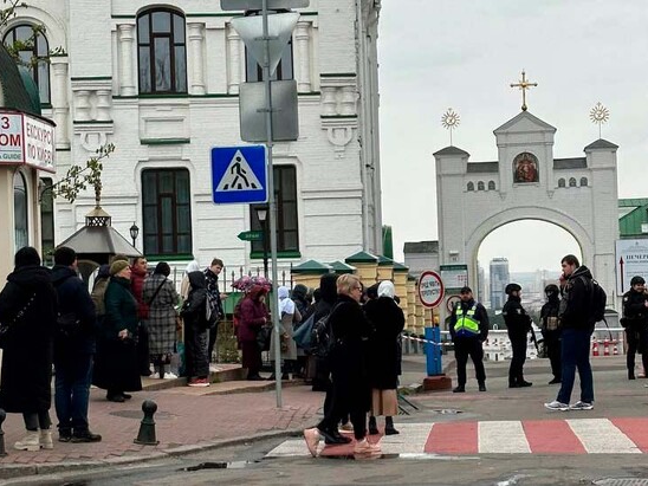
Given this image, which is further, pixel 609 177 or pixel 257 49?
pixel 609 177

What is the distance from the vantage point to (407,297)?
47.3 m

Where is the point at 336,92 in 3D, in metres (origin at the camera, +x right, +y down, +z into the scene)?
(0.34, -4.07, 42.09)

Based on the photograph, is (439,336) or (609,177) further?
(609,177)

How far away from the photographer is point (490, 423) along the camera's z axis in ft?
53.1

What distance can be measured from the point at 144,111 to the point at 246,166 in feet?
80.6

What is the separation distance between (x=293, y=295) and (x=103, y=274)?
7402mm

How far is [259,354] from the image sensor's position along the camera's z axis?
23731 millimetres

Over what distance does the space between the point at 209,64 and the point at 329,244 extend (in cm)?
586

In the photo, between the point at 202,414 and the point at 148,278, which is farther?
the point at 148,278

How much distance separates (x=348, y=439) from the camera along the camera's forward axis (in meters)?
13.8

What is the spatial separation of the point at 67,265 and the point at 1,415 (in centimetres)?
199

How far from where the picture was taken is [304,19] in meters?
41.9

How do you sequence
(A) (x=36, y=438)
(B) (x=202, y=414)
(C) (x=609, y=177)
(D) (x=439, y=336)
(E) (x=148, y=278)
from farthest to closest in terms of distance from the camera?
(C) (x=609, y=177), (D) (x=439, y=336), (E) (x=148, y=278), (B) (x=202, y=414), (A) (x=36, y=438)

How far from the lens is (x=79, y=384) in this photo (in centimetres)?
1449

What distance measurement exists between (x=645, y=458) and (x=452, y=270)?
192 ft

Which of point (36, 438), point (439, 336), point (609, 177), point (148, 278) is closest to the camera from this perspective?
point (36, 438)

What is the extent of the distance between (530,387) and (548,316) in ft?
3.94

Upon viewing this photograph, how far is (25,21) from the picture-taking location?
42444mm

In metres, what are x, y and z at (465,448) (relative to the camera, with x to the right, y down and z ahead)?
(1.24, 1.80, 13.61)

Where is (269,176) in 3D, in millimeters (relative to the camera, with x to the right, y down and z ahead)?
(-627, -755, 17701)

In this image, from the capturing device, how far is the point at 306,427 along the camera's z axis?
16.4m

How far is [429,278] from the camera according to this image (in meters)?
27.0
